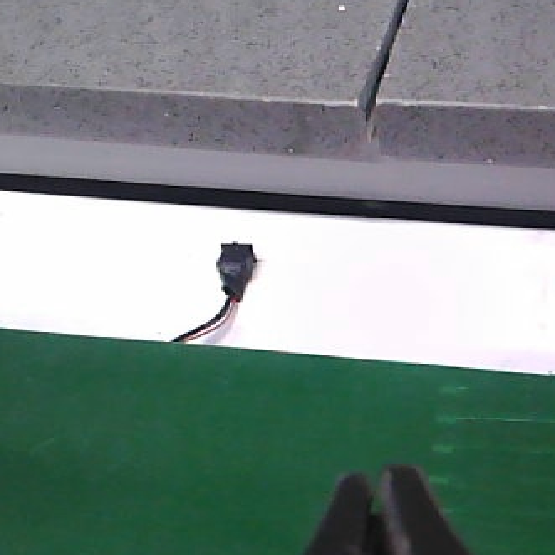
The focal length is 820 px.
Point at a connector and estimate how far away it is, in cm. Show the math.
Position in the image: (235, 264)
Edges: (227, 294), (242, 244)
Apparent size = √((242 - 227)² + (294 - 244)²) = 52 px
True size ≈ 3.4 cm
Depth = focal length × true size / apparent size = 820 × 3.4 / 52 = 53.6 cm
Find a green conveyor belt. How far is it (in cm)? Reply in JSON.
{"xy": [109, 498], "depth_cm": 33.9}
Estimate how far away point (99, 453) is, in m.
0.35
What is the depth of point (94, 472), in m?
0.35
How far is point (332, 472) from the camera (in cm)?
34.0
